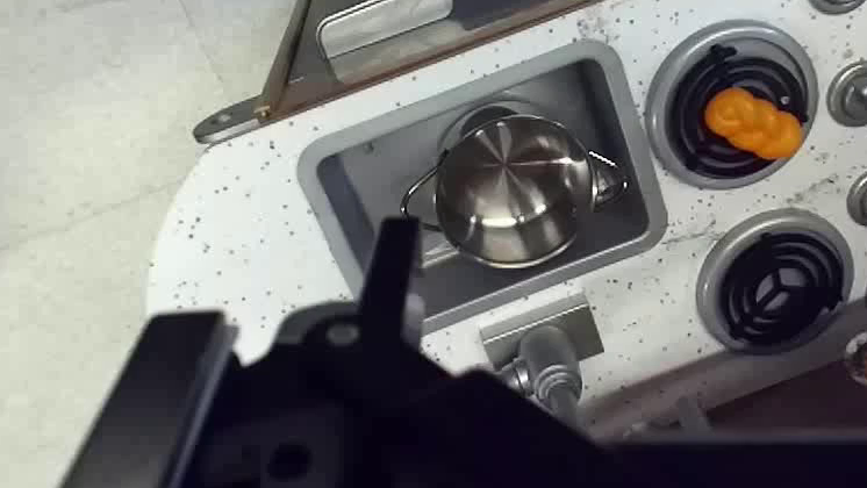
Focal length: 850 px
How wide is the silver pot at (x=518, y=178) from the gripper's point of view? 12.8 cm
